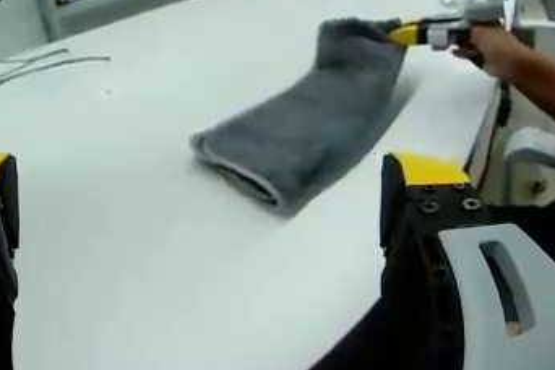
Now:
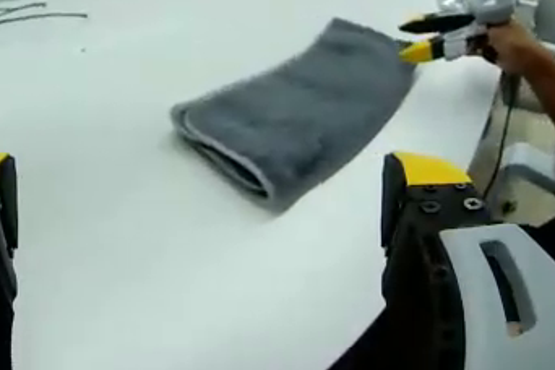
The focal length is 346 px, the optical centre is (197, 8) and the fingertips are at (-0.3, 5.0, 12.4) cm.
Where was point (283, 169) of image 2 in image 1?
[288, 180]
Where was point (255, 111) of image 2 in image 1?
[265, 131]
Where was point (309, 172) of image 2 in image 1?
[312, 182]
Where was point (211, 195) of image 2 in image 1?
[229, 210]
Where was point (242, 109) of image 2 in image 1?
[253, 131]
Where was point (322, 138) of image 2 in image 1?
[325, 148]
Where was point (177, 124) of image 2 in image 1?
[197, 150]
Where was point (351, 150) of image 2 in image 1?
[353, 155]
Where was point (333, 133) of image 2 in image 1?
[336, 142]
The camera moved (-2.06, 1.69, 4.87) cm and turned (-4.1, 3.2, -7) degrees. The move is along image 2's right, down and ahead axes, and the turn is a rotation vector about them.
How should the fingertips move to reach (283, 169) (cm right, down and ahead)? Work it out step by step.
In image 1: (288, 180)
Lens distortion: significant, but it mostly cancels in the depth
Corrected for the turn = (288, 180) rotated by (4.1, -3.2, 7) degrees = (246, 157)
Parallax in x = 246 - 283 = -37 px
Pixels from centre = 246 - 197 = 49 px
Depth = (focal length * move right - pixels from centre * move ahead) / parallax = (346 * (-2.06) - 49 * 4.87) / (-37) = (-712.76 - 238.63) / (-37) = -951.39 / (-37) = 25.7 cm
Right of the camera ≈ 7.1 cm
Down from the camera ≈ 13.4 cm
From the fingertips = (right, down, depth) - fingertips = (7.1, 13.4, 25.7) - (-0.3, 5.0, 12.4) = (7.4, 8.4, 13.3) cm
Between the fingers? no
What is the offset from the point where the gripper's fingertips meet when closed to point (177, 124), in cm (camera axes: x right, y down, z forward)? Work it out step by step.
In image 1: (197, 150)
Lens distortion: too large to triangulate
Estimated depth ≈ 35.7 cm
Right of the camera ≈ -2.1 cm
Down from the camera ≈ 12.5 cm
From the fingertips = (right, down, depth) - fingertips = (-2.1, 12.5, 35.7) - (-0.3, 5.0, 12.4) = (-1.8, 7.5, 23.3) cm
Between the fingers? no
